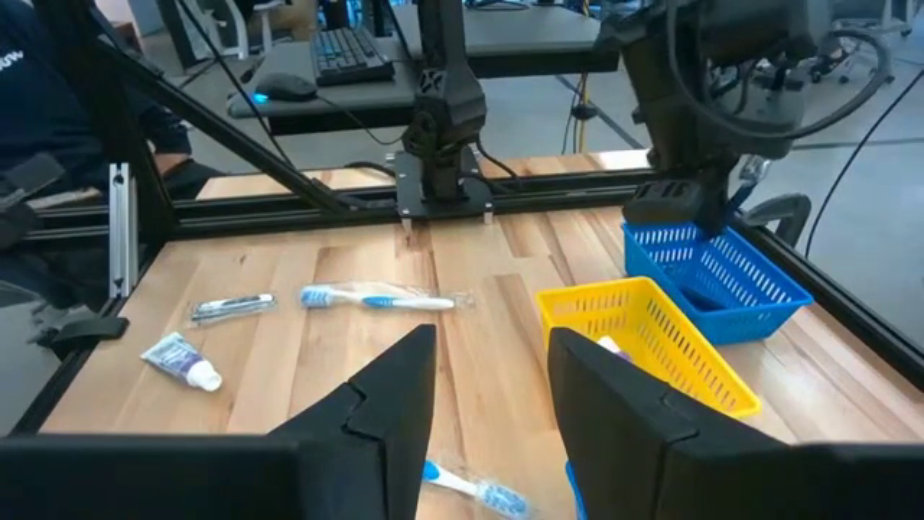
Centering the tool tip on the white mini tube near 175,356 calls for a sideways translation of 26.2 cm to the left.
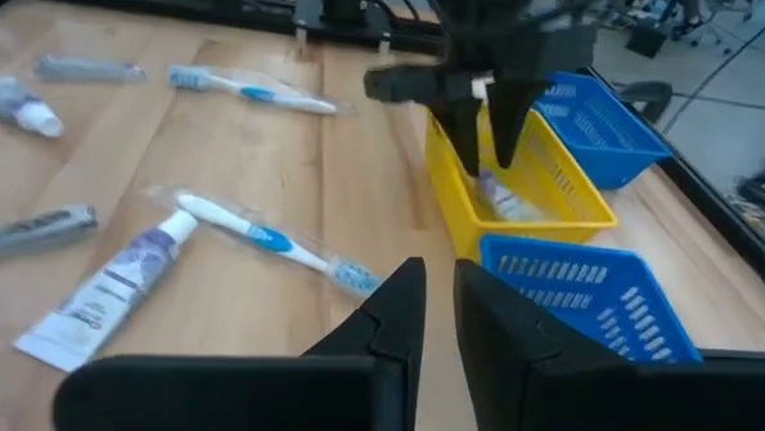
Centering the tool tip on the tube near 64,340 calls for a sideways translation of 18.3 cm to the left.
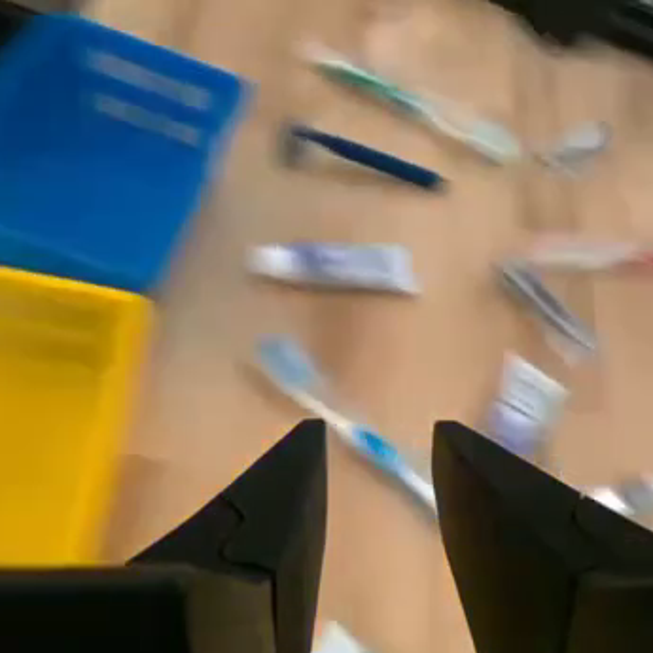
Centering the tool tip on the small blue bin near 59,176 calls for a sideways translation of 16.0 cm to the left.
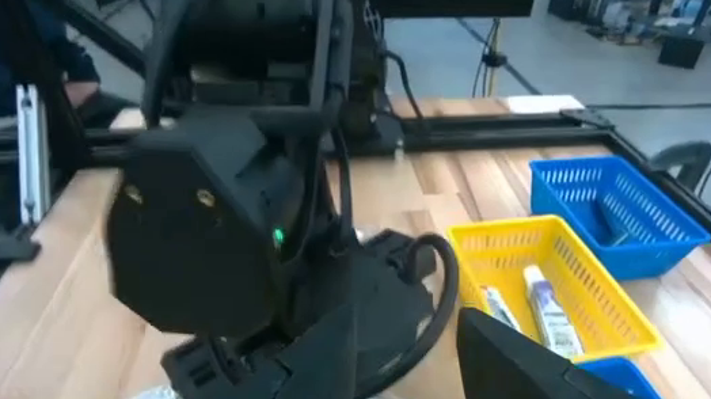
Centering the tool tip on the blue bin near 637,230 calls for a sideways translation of 26.8 cm to the right.
